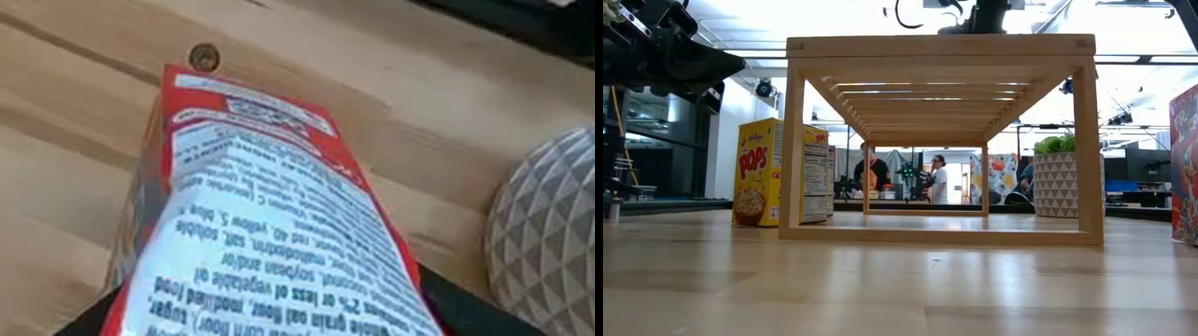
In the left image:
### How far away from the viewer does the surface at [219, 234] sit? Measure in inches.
~3.1 in

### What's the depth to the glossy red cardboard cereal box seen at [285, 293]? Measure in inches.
~2.8 in

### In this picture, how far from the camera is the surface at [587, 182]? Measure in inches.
~11.4 in

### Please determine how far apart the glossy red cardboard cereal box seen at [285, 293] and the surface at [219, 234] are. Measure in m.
~0.012 m

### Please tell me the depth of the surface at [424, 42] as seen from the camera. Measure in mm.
~377 mm

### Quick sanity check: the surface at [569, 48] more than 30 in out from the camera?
no

